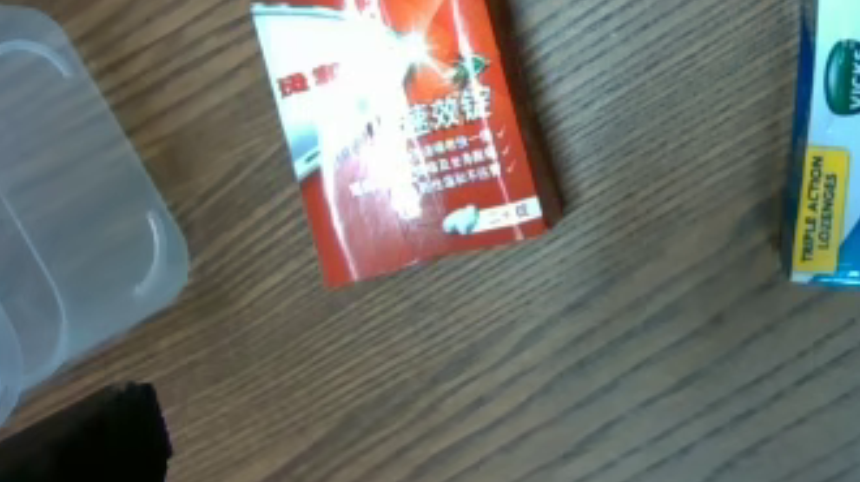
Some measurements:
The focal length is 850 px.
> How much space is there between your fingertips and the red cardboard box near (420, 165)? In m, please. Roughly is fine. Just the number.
0.15
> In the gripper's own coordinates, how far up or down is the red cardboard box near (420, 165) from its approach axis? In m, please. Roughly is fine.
down 0.04
